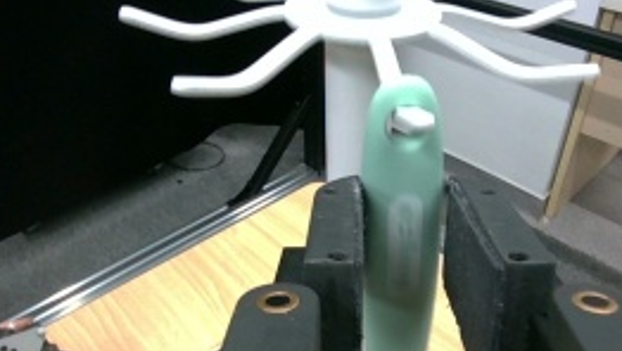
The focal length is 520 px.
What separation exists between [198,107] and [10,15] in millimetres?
625

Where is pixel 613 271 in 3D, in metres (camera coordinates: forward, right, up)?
(1.380, 0.860, -0.273)

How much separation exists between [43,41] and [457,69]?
113.9cm

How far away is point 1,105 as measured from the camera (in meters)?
1.326

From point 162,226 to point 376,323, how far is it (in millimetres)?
1621

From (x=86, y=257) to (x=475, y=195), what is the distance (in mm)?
1640

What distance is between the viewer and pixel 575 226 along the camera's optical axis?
5.049 feet

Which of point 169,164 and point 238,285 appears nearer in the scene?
point 238,285

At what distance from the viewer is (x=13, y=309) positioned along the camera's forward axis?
1.418m

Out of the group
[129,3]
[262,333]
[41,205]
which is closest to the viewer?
[262,333]

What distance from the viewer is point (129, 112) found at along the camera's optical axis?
5.210ft

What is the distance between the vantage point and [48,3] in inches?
50.67

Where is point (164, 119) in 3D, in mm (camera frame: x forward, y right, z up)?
(1691, -457, 176)

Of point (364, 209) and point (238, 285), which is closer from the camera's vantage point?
point (364, 209)

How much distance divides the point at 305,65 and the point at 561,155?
33.79 inches

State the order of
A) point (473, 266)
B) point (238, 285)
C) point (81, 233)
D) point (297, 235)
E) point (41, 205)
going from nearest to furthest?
point (473, 266)
point (238, 285)
point (297, 235)
point (41, 205)
point (81, 233)

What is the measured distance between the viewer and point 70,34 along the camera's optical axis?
135.9 centimetres

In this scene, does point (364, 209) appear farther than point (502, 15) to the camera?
No

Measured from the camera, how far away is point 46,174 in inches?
59.14

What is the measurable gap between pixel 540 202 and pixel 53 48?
56.13 inches

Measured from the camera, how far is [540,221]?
5.139ft

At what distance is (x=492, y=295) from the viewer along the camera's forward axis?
0.074 metres

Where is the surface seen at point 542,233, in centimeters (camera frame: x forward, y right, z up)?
(152.2, 71.3, -17.9)
